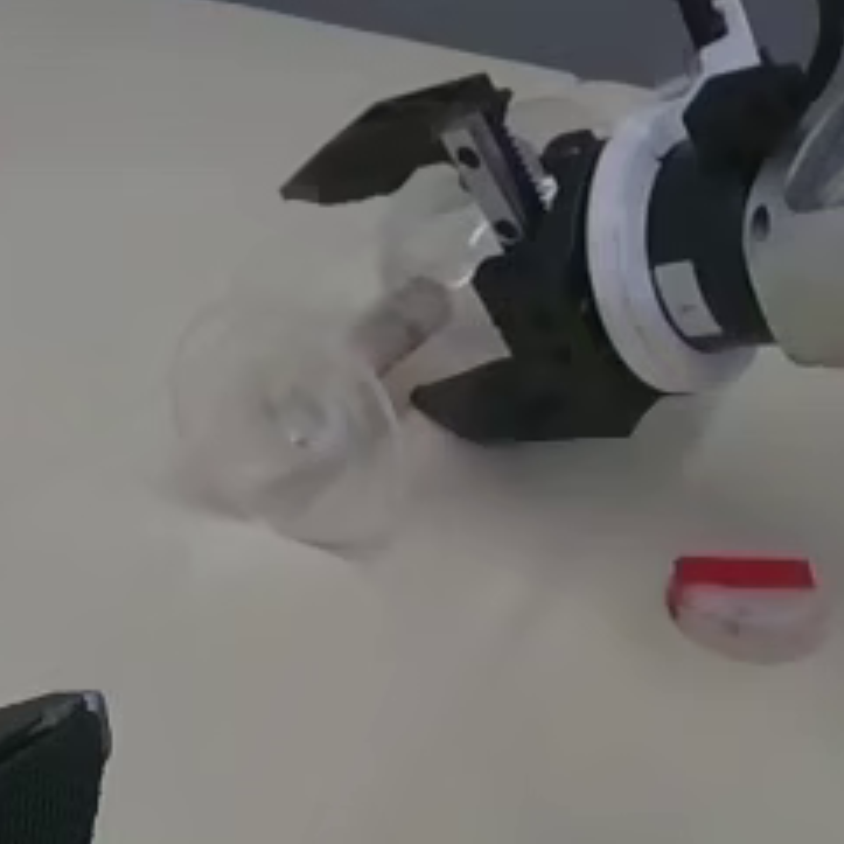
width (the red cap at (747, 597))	25 mm
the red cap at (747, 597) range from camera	327 mm
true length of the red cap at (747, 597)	37 mm
